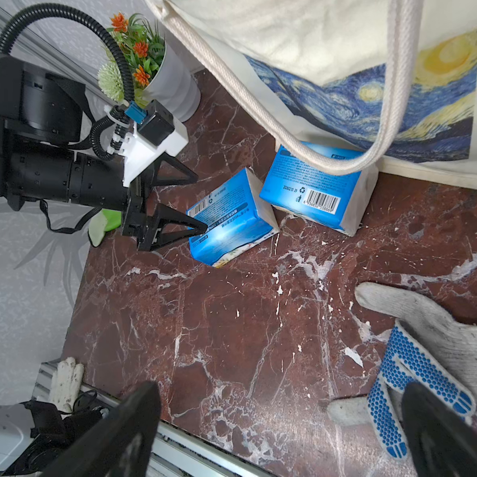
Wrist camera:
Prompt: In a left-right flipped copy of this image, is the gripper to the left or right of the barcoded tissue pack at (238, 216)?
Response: left

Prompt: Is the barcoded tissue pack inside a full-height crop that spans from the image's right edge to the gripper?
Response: no

